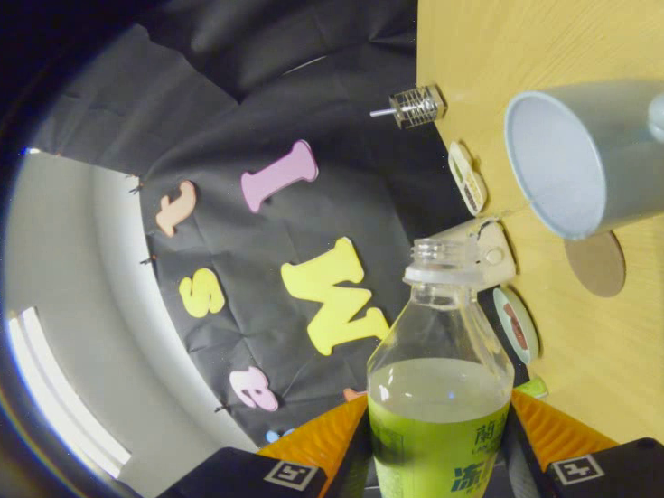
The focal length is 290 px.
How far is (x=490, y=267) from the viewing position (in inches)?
18.64

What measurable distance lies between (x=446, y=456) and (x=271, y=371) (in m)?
1.134

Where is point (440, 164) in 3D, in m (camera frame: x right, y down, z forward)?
(0.281, -0.273, 0.734)

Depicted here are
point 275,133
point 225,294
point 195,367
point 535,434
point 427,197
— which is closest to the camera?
point 535,434

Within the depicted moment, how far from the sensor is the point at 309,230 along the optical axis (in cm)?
90.5

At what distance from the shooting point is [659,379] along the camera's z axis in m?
0.096

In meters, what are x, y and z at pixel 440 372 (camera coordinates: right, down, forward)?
(0.036, 0.050, 0.089)

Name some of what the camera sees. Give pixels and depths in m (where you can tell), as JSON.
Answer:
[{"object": "bottle", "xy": [437, 394], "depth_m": 0.085}, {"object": "round brownish coaster", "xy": [596, 264]}, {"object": "pale cup", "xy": [611, 160]}]

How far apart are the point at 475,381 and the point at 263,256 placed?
3.108 feet

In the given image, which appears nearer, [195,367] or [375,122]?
[375,122]

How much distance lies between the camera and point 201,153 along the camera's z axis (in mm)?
1016

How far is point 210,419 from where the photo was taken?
134.1 cm

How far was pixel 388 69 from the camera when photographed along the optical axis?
74.3 cm

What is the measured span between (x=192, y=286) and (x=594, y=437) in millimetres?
1301

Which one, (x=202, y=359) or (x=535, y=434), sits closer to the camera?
(x=535, y=434)

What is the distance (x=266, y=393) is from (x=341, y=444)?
1.231 meters

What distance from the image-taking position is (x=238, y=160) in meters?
0.962

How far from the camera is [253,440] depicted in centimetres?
123.5
